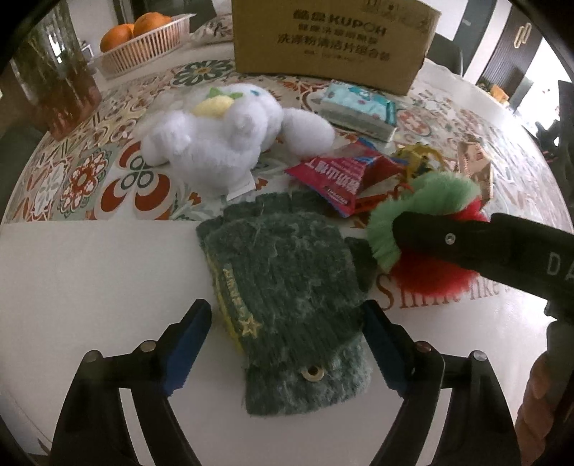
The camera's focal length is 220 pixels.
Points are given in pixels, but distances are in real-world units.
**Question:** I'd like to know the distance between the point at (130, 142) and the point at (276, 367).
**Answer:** 26 cm

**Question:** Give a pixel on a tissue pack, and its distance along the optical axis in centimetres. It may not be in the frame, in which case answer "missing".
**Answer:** (359, 108), 17 cm

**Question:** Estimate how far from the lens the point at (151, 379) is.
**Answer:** 5 cm

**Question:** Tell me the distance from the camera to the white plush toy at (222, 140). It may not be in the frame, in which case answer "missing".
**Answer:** 11 cm

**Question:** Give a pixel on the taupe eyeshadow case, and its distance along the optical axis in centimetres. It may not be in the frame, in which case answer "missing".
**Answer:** missing

